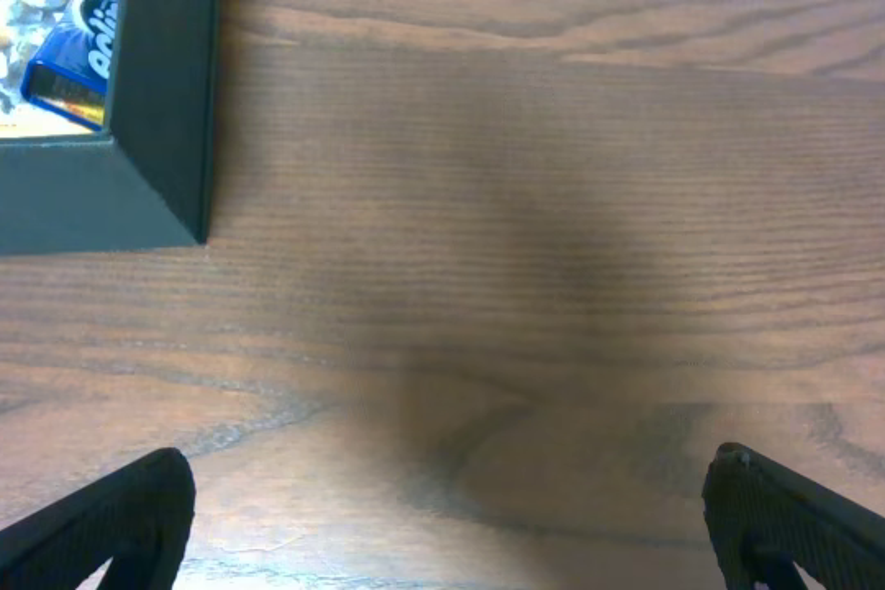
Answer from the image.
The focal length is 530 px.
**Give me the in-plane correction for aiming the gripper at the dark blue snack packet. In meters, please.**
left: 0.131 metres, then up: 0.066 metres

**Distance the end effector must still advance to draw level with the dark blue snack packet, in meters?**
0.125 metres

